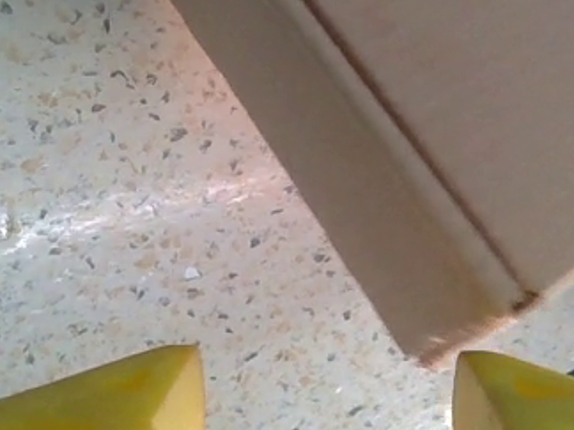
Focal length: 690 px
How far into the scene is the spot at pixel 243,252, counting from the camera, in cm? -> 19.0
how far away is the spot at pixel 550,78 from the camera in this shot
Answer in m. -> 0.105
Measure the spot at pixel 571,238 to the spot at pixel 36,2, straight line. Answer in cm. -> 11.3
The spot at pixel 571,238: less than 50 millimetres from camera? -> no
